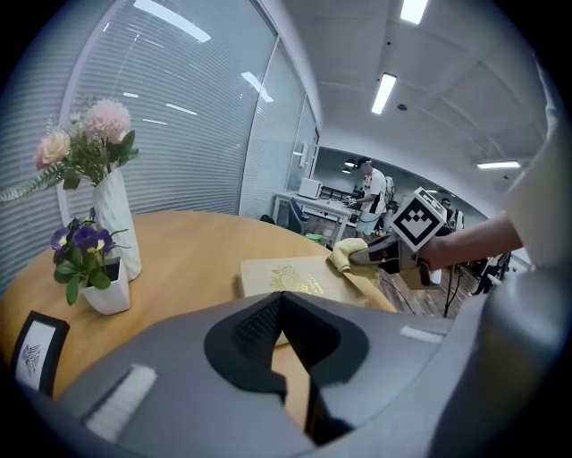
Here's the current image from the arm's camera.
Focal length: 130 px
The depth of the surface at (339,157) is 3.75 metres.
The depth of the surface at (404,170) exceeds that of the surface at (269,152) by 1.59 metres.
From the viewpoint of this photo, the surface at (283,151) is 1.65 metres away.
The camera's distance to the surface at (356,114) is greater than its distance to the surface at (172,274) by 2.60 metres.
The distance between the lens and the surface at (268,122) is 1.11 metres.
